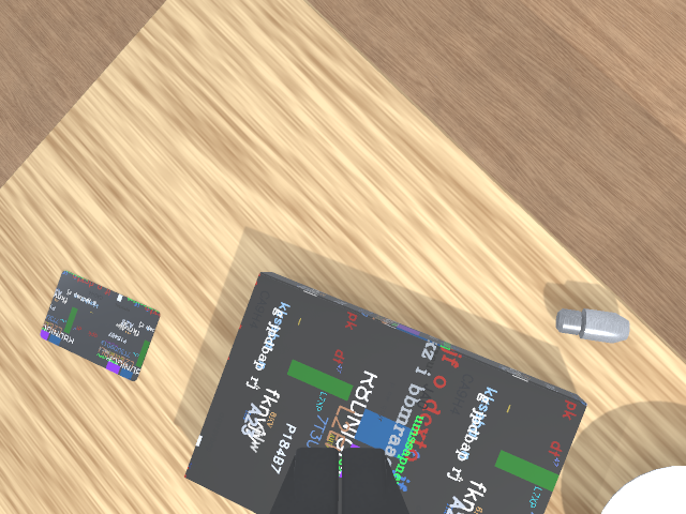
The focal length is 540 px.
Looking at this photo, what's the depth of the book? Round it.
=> ~0.33 m.
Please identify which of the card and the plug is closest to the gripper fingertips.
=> The plug.
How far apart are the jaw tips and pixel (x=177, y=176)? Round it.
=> ~0.32 m.
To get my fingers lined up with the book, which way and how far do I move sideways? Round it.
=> Right: 0.02 m.
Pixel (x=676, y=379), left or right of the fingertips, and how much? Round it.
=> Right: 0.20 m.
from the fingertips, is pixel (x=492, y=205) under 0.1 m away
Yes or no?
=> No.
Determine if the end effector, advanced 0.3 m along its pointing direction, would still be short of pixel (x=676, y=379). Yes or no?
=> No.
